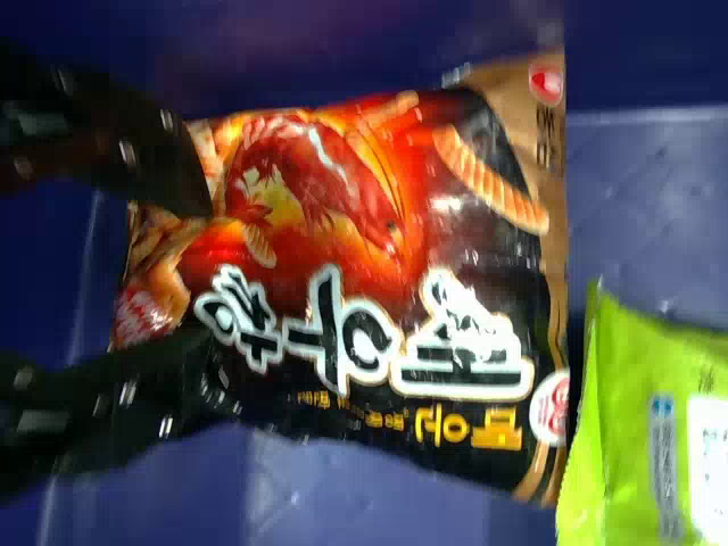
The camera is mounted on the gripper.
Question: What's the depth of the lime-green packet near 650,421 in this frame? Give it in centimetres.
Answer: Around 14.4 centimetres.

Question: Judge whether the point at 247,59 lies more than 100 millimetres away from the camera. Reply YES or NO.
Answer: YES.

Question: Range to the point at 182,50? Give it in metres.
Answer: Maybe 0.189 metres.

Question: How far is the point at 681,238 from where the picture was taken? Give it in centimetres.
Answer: It's about 19.6 centimetres away.

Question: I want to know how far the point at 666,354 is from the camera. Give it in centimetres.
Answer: 14.8 centimetres from the camera.

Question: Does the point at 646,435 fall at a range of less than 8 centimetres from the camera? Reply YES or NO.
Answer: NO.

